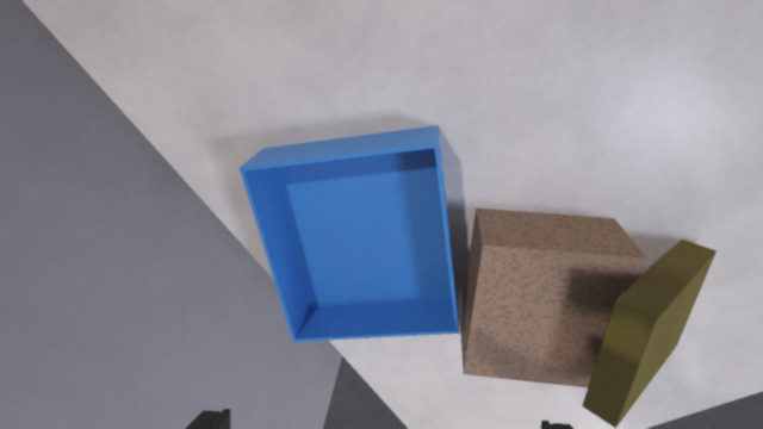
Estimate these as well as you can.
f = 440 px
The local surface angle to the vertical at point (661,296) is 0°.
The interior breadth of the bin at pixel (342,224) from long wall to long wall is 0.137m.
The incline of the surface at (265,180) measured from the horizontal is 90°.
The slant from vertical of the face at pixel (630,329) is 48°.
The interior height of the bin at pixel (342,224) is 0.045m.
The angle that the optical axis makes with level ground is 64°.
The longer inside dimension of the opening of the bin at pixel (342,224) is 0.155m.
